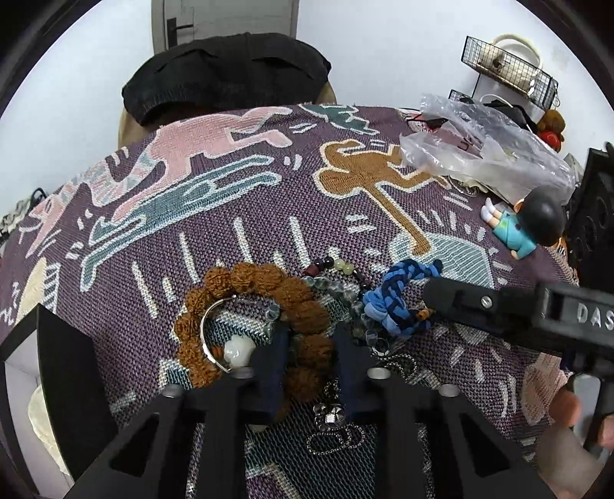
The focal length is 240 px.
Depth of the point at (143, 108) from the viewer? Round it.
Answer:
about 29 cm
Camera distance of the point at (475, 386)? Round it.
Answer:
about 12 cm
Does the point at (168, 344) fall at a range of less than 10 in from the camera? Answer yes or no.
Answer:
yes
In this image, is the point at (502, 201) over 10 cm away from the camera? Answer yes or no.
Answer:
yes
